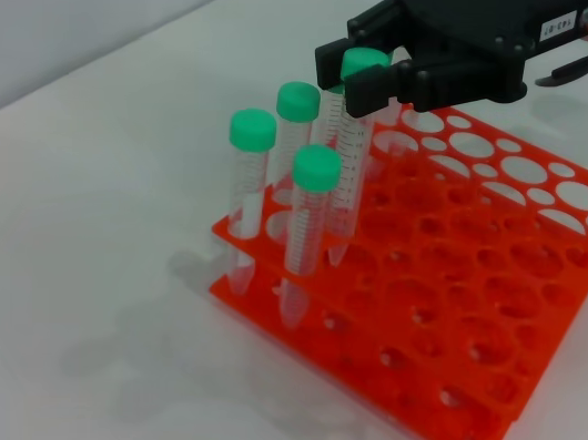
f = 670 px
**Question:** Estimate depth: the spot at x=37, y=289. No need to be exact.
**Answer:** The depth is 35 cm.

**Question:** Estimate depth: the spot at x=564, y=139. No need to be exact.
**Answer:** The depth is 53 cm.

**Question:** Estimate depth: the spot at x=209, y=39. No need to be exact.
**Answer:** The depth is 57 cm.

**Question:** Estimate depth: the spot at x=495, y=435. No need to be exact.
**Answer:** The depth is 31 cm.

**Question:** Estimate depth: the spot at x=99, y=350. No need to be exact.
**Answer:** The depth is 33 cm.

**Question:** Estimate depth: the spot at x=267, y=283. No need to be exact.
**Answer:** The depth is 36 cm.

